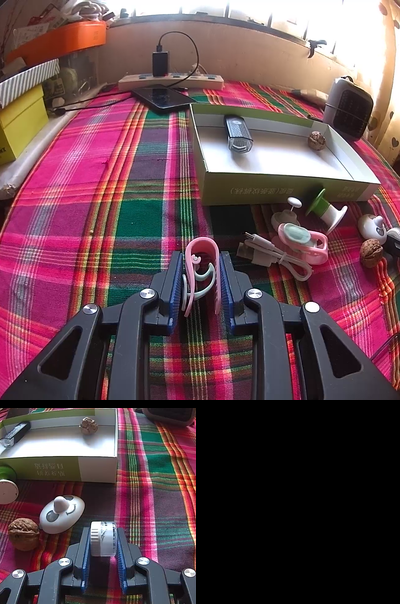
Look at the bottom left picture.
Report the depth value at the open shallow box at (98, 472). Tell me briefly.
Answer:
Roughly 0.16 m.
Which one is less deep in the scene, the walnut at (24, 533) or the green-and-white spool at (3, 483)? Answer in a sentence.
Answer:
I'd say the walnut.
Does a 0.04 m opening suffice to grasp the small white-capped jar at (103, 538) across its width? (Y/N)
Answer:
Y.
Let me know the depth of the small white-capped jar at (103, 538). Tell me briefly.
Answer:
0.10 m.
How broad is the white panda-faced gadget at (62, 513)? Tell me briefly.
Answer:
0.04 m, roughly.
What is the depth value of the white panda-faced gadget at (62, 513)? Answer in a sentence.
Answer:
It's 0.12 m away.
